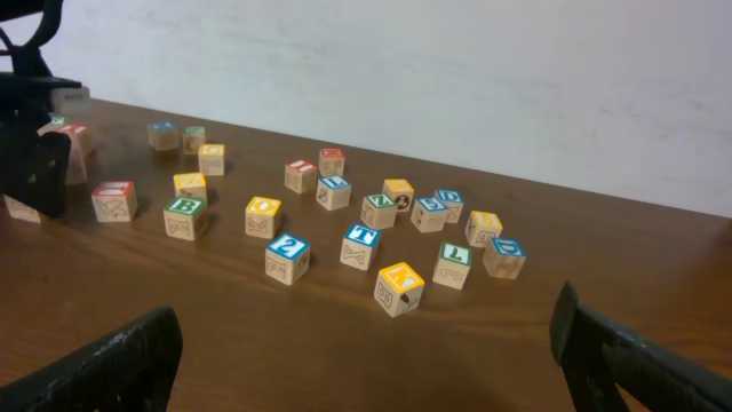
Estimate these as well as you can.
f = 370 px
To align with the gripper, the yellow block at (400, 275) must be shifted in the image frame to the left.
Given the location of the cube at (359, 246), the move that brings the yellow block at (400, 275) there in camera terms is 35 millimeters to the left, 20 millimeters up and 35 millimeters forward.
